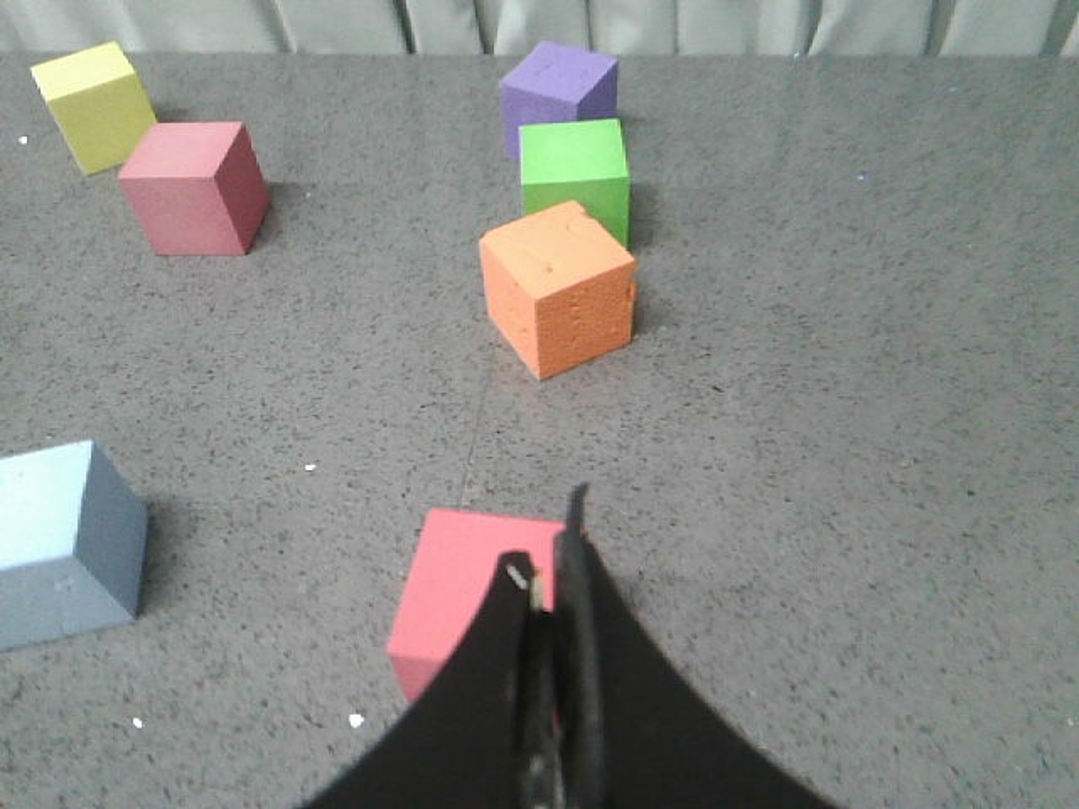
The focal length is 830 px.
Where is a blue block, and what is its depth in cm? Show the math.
Location: (59, 538)
Edges: (74, 442), (74, 634)
Apparent span = 634 - 442 = 192 px
Actual span: about 8.2 cm
Distance = focal length * actual span / apparent span = 830 * 8.2 / 192 = 35.4 cm
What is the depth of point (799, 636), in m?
0.347
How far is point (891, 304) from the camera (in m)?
0.474
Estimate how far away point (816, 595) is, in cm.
35.9
